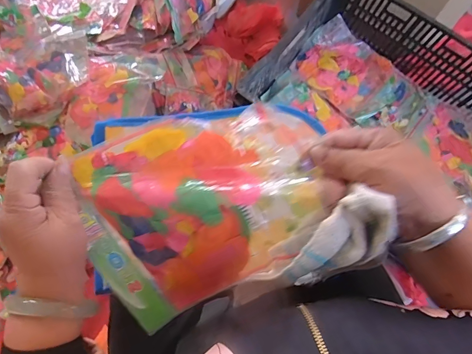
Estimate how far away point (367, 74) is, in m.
0.811
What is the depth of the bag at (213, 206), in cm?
30.8
